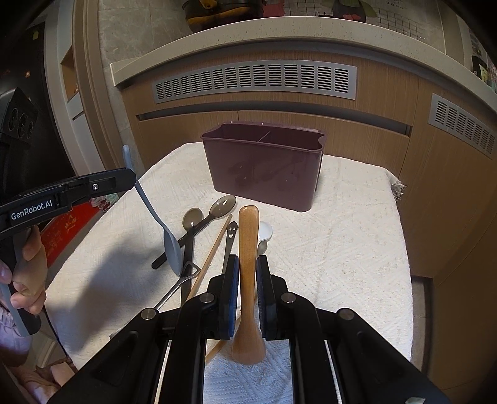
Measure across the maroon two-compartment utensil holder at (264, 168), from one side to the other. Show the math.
Physical size ~ 13.3 cm
Edges: (252, 200), (266, 123)
Size in the image = sqrt((266 - 252)**2 + (200 - 123)**2) = 78 px
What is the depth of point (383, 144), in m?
0.349
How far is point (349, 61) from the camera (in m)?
0.264
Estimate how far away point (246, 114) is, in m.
0.454
